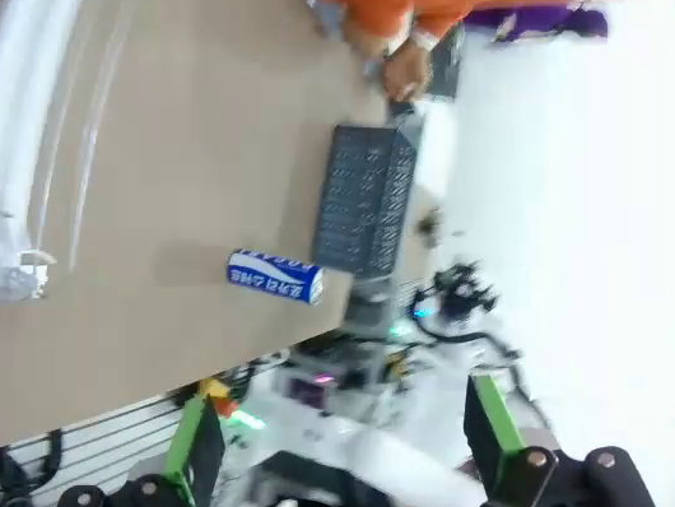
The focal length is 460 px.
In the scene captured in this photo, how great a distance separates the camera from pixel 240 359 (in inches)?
28.55

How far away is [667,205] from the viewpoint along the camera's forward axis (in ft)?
10.106

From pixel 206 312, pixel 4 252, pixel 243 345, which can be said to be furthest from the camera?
pixel 243 345

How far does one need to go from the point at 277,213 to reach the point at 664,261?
3.622 meters

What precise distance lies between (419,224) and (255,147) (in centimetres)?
244.4

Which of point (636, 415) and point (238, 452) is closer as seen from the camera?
point (238, 452)

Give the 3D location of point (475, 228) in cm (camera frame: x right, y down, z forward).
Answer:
(116.3, -21.4, 375.5)

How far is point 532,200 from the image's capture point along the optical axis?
356.5 centimetres

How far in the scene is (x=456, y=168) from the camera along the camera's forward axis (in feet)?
12.596

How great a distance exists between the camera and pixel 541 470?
8.8 centimetres

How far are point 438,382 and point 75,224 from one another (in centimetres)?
272.2

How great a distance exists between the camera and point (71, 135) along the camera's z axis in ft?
1.135

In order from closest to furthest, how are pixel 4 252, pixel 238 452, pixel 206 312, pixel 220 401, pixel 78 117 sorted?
1. pixel 4 252
2. pixel 78 117
3. pixel 206 312
4. pixel 220 401
5. pixel 238 452

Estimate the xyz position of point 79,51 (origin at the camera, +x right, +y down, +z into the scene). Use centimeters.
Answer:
(-22.1, -17.6, 32.9)

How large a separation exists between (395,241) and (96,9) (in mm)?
827

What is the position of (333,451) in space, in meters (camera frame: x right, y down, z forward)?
(-0.009, 0.417, 0.910)

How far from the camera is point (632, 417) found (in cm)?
311.9

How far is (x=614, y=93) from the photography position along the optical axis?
3.257 metres

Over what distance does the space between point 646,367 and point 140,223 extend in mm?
3930

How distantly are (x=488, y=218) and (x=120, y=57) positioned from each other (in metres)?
3.653

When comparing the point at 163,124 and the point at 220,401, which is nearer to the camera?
the point at 163,124

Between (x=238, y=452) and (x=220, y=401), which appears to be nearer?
(x=220, y=401)

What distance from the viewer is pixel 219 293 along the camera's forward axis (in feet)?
2.057
